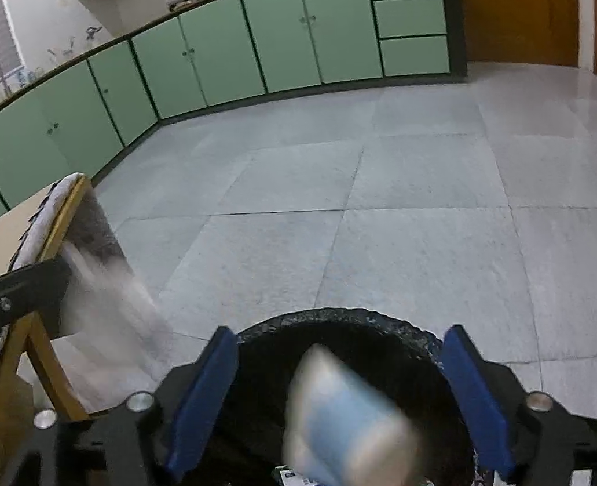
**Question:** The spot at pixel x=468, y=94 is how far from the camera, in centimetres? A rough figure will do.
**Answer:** I'd estimate 150 centimetres.

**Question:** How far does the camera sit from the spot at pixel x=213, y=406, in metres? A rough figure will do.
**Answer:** It's about 0.09 metres away.

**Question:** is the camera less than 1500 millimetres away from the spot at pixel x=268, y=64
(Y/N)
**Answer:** N

